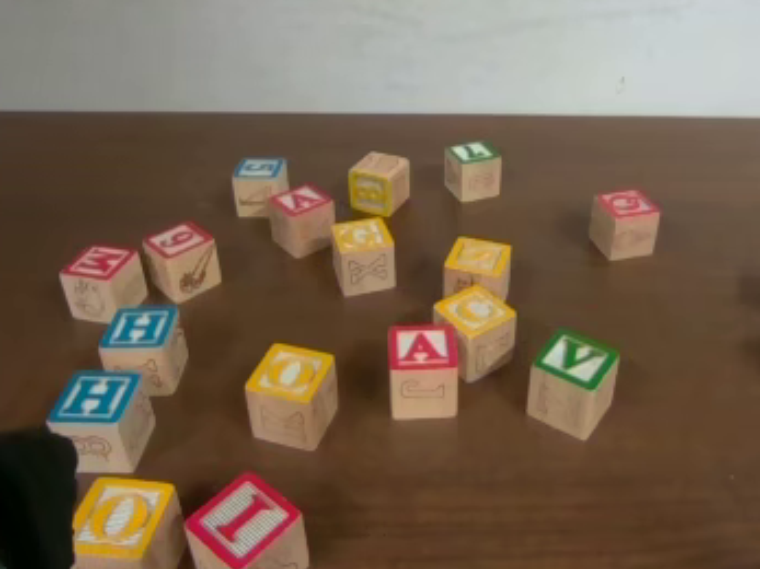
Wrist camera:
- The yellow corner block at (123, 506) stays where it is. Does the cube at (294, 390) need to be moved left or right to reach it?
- Left
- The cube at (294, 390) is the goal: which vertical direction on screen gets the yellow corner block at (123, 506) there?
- Up
